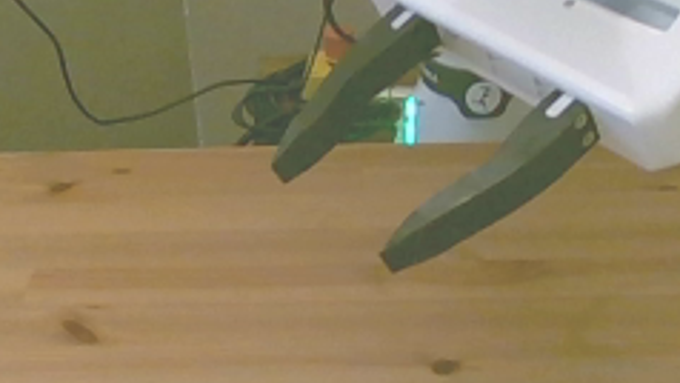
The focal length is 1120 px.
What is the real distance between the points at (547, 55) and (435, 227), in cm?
8.6
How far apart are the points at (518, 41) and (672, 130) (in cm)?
8.2
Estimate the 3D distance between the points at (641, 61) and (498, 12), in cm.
7.8
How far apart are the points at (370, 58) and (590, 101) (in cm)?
12.2
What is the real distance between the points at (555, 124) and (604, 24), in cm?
4.9
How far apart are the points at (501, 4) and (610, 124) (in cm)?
8.8
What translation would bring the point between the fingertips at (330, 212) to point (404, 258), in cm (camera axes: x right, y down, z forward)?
3.0, 1.9, -3.3
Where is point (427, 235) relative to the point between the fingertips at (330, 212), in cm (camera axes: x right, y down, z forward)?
3.9, 1.0, -3.5
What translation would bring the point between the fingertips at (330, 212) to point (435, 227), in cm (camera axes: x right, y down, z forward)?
4.3, 0.6, -3.6
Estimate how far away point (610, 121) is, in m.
0.438
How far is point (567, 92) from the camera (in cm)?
45.2
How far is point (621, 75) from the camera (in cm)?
43.9
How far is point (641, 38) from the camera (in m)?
0.446
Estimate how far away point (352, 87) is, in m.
0.519
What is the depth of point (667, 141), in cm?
43.0
